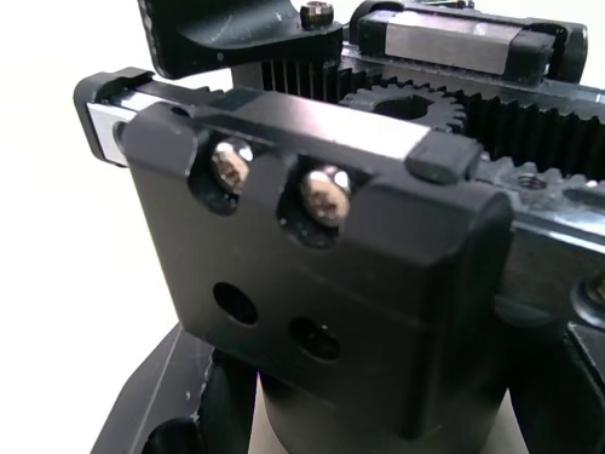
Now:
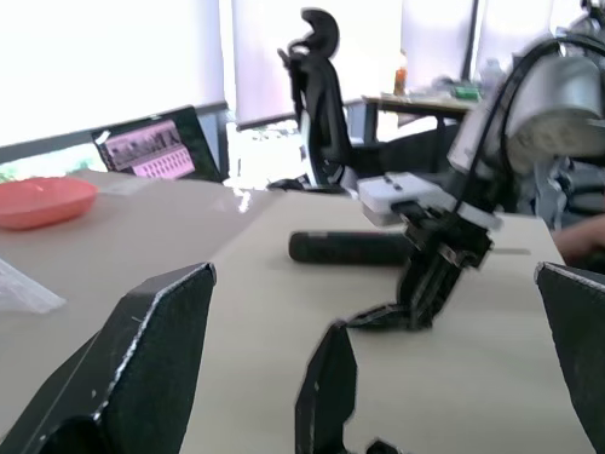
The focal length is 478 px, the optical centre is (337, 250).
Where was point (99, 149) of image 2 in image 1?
out of view
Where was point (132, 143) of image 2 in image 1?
out of view
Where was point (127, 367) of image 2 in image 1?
on the gripper
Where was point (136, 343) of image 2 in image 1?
on the gripper
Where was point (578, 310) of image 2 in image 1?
on the gripper
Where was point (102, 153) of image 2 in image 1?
out of view
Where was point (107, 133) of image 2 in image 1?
out of view
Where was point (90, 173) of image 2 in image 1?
out of view
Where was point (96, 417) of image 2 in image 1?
on the gripper
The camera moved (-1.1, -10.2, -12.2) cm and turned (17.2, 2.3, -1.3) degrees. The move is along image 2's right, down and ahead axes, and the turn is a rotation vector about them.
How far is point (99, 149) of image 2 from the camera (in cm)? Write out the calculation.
Match in image 1: out of view, so can't triangulate
Depth ≈ 91.2 cm
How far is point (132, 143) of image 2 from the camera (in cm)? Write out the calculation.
Match in image 1: out of view, so can't triangulate
Depth ≈ 98.7 cm
